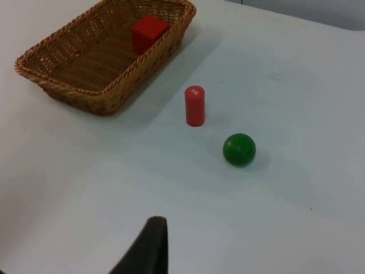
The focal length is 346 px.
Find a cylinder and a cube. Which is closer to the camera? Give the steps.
Cylinder: pixel (194, 106), depth ≈ 49.8 cm
Cube: pixel (148, 32), depth ≈ 59.3 cm
Depths: 49.8 < 59.3
Closer to the camera: cylinder
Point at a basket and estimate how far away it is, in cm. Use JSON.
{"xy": [86, 94], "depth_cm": 49.3}
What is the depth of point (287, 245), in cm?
40.3
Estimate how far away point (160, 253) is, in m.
0.092
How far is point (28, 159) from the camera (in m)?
0.508
